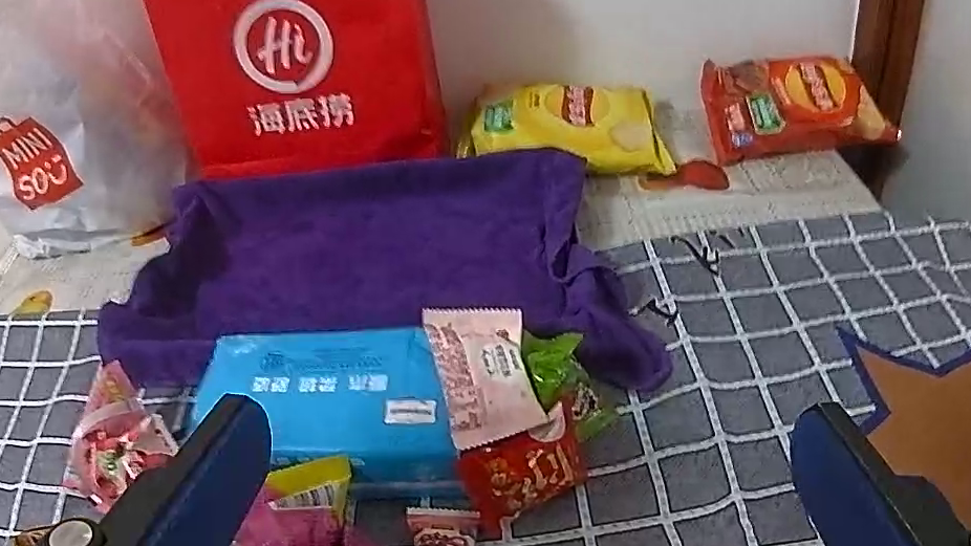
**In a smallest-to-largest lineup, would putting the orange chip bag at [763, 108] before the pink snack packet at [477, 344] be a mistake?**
yes

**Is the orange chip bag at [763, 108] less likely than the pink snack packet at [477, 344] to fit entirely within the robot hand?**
yes

